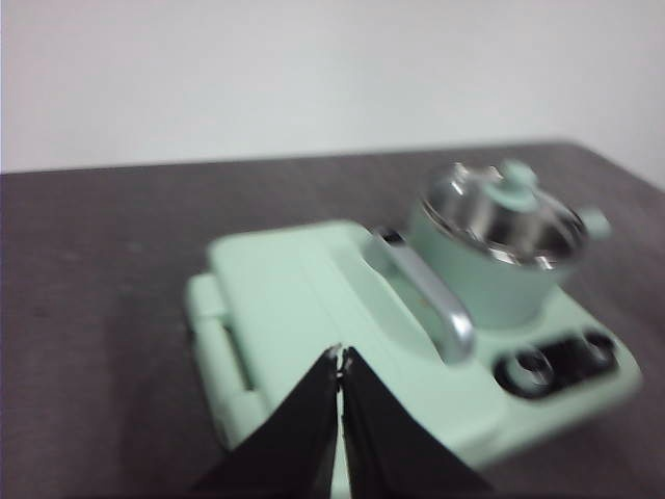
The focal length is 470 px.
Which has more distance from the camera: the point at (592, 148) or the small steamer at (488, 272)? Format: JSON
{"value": "point at (592, 148)"}
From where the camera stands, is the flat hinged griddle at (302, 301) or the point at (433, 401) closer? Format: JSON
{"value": "point at (433, 401)"}
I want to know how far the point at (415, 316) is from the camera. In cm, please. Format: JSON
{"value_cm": 38.7}
